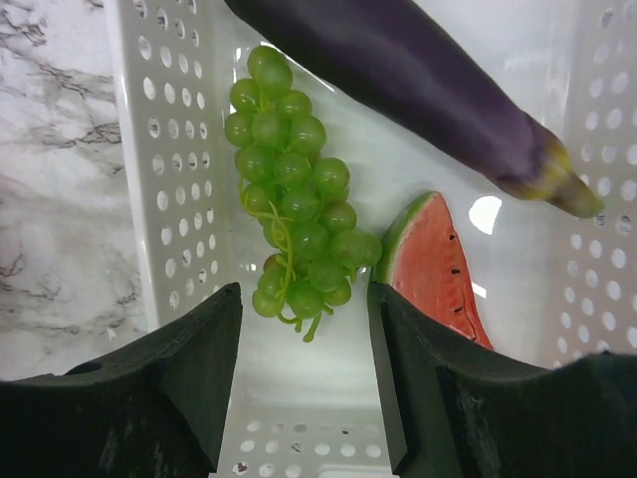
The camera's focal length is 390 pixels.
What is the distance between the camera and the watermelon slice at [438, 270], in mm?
Close to 203mm.
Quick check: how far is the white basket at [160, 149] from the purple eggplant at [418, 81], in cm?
That's roughly 11.4cm.
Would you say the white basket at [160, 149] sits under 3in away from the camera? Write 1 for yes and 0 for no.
0
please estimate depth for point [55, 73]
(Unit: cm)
Estimated at 22.4cm.
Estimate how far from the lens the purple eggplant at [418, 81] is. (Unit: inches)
The purple eggplant at [418, 81] sits about 6.7in away.
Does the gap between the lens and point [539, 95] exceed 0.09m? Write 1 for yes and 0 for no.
1
